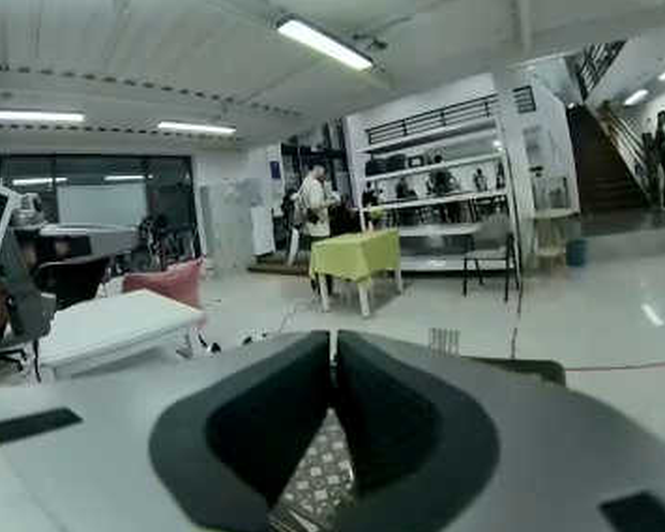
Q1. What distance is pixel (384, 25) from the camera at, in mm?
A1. about 1990 millimetres

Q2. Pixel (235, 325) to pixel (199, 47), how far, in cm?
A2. about 289.7 centimetres

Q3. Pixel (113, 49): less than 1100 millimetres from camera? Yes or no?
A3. no

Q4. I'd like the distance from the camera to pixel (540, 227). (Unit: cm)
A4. about 275.2 centimetres

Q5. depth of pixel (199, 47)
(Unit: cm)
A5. about 206.6 centimetres

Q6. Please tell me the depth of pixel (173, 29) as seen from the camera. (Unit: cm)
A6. about 168.7 centimetres

